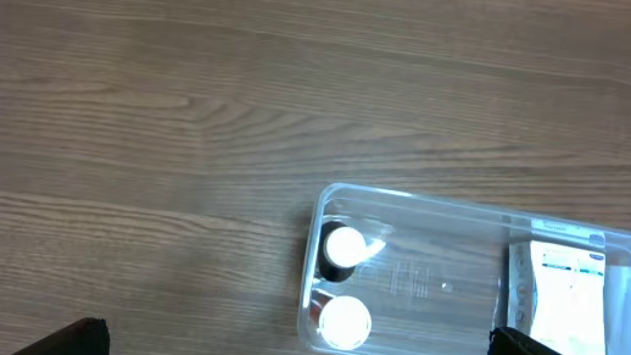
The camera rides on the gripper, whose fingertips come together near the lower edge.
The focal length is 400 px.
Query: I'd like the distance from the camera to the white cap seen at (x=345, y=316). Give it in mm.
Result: About 255 mm.
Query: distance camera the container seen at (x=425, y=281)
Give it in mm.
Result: About 409 mm.
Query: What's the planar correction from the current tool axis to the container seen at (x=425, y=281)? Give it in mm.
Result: 135 mm right; 183 mm down.
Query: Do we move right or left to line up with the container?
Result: Right.
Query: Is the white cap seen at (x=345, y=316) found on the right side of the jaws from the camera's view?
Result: Yes.
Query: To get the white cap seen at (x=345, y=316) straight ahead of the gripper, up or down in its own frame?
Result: Down.
